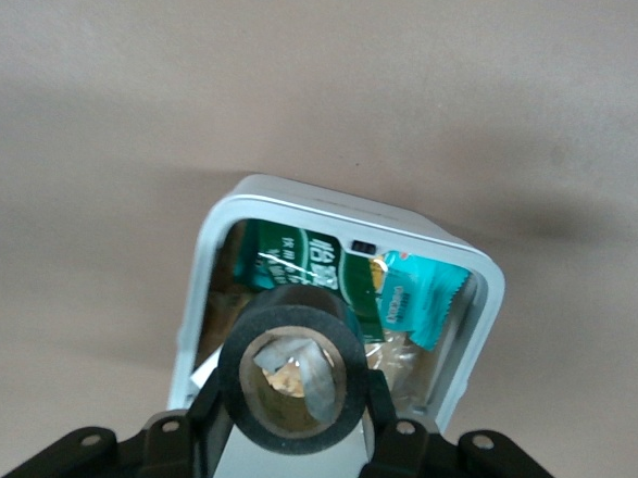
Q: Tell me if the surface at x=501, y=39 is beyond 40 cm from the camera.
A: no
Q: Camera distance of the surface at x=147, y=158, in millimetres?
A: about 290 mm
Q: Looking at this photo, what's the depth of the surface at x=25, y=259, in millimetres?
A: about 304 mm
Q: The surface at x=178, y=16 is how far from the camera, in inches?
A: about 10.6 in
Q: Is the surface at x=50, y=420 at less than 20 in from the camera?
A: yes
